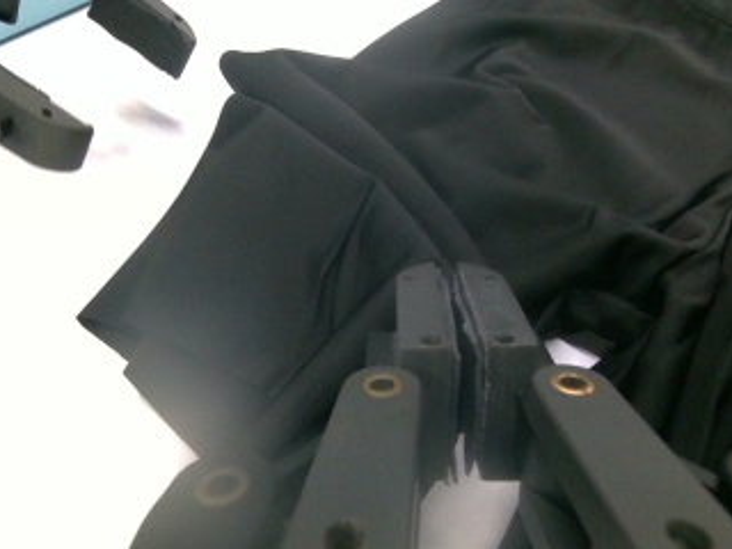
Point (259, 220) — depth?
(A) 89 millimetres
(B) 171 millimetres
B
I need the actual distance from point (60, 472) to point (49, 207), not the on-screen one.
(A) 118 millimetres
(B) 202 millimetres
A
Looking at this photo, is point (58, 241) farther from the camera than point (60, 472)?
(A) No
(B) Yes
B
Estimate the depth separation of point (49, 207) relative to point (49, 424).
(A) 118 millimetres
(B) 57 millimetres
B
